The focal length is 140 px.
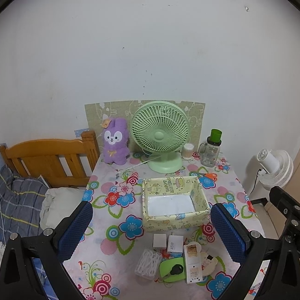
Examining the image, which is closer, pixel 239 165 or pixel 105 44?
pixel 105 44

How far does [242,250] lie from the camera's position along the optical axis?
5.3cm

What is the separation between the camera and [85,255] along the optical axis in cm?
31.5

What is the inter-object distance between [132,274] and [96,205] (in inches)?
11.34

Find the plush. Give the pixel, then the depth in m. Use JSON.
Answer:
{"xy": [115, 140], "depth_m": 0.646}

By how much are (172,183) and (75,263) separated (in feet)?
1.415

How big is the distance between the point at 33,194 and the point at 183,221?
3.053 feet

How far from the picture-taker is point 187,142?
762 mm

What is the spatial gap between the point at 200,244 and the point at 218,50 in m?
0.793

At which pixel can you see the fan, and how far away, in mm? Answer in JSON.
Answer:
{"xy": [160, 136], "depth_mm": 491}

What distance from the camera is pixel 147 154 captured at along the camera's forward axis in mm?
699

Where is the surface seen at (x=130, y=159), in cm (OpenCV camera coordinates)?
(-9.8, 5.1, 72.6)

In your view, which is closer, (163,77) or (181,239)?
(181,239)

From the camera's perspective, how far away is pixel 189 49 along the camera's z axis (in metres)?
0.499

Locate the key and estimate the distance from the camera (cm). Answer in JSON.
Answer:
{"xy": [175, 268], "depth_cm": 28.3}

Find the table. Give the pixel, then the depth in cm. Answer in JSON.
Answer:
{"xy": [107, 230], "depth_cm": 40.0}

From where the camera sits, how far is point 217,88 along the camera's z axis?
596 mm

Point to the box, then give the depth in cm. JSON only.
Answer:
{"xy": [174, 203], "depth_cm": 48.5}

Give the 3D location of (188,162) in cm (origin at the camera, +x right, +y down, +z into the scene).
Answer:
(19.7, 5.9, 70.8)

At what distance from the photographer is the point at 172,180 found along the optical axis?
0.479 m

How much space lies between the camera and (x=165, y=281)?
25.7cm

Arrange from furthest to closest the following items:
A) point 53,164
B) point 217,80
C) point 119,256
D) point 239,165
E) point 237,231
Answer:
point 239,165, point 53,164, point 217,80, point 119,256, point 237,231
